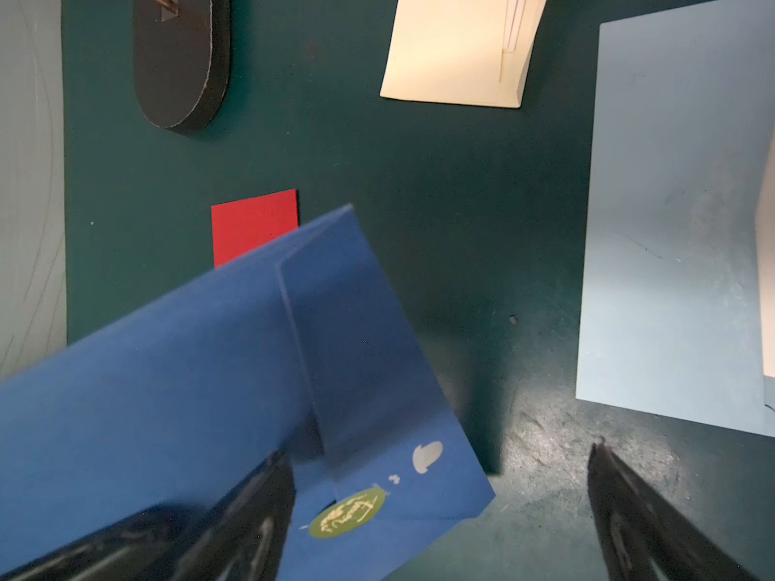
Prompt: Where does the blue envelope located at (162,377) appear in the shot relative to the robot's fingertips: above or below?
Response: above

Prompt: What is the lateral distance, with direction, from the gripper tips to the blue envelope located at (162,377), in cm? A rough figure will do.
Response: left 6 cm

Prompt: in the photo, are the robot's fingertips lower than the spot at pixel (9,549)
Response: no

